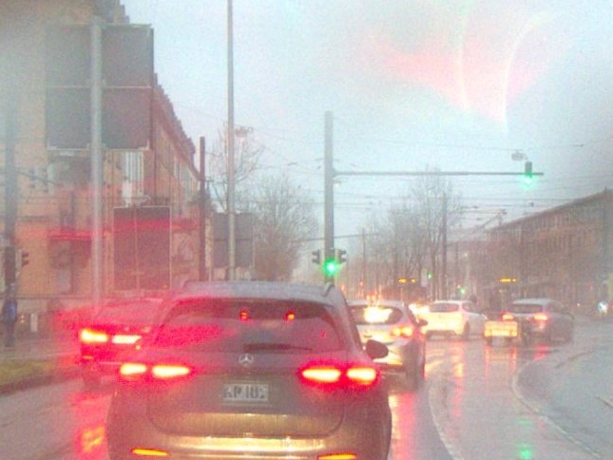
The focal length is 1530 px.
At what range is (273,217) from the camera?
30.5 ft

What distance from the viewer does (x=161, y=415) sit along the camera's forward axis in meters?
9.23

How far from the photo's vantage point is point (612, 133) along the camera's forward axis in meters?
31.0

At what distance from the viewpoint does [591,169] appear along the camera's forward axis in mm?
31132

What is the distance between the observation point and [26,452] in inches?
359

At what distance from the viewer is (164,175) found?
9242 mm

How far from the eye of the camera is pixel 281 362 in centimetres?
927

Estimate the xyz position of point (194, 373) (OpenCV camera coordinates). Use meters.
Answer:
(-0.67, 0.83, 9.21)

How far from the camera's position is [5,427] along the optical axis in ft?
30.0

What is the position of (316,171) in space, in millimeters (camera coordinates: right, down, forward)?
(65, -336, 9339)

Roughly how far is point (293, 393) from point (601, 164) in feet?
74.7

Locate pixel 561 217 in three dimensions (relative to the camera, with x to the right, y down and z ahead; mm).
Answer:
(5178, -241, 31243)

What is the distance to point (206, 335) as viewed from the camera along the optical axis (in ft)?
30.3
